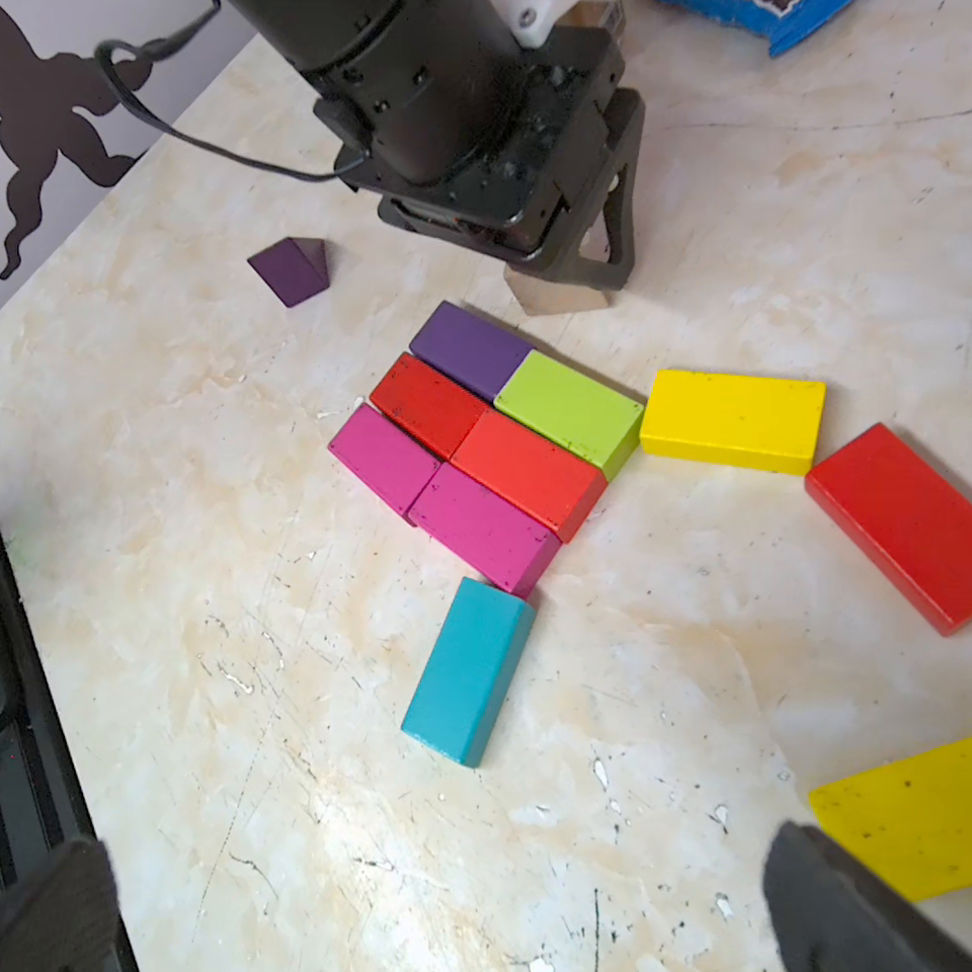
I need to move sideways to line up with the purple block at (471, 349), and the move is 0.014m to the right.
The range from the camera to the loose red block at (921, 528) is 0.216m.
The yellow block at (731, 420) is positioned to the gripper's right.
The gripper's remaining advance to be level with the teal block at (467, 672) is 0.140m.
For the fingertips to be even with the purple block at (471, 349), the arm must advance 0.252m.
Along the gripper's own axes, the purple triangle is offset from the fingertips by 0.088m to the left, 0.016m up and 0.338m forward.
Seen from the wrist camera, the teal block at (467, 672) is offset from the fingertips by 0.010m to the right.
Distance from the claw tips to the lime block at (570, 412) is estimated at 0.214m.
